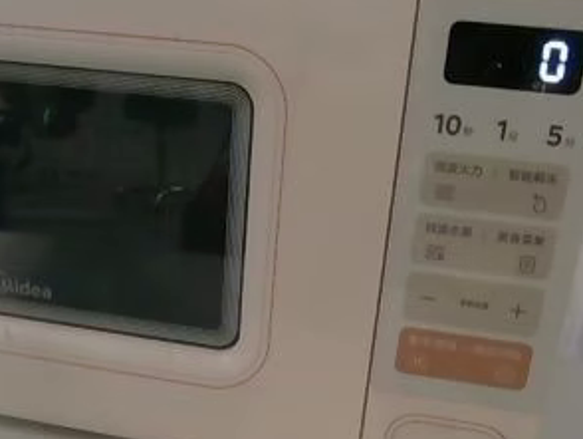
the point at (387, 422) distance from viewpoint: 36cm.
the point at (502, 324) distance to camera: 34cm.
the point at (300, 392) depth from viewpoint: 37cm.
the point at (173, 44)–the point at (502, 324) distance: 18cm.
distance camera to the point at (173, 44): 33cm.
the point at (558, 48) distance from lens: 31cm.
the point at (558, 48) to the point at (409, 428) dist: 18cm.
depth to the point at (580, 2): 30cm.
